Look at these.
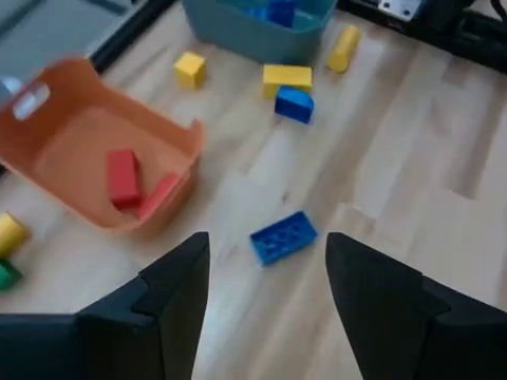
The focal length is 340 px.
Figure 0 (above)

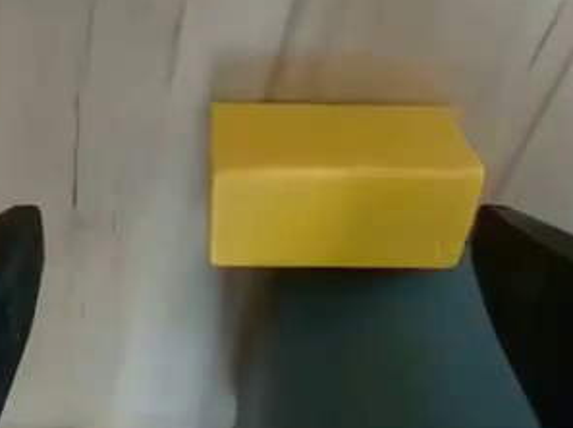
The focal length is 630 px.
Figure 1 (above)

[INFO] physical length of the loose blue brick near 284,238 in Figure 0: 6.9 centimetres
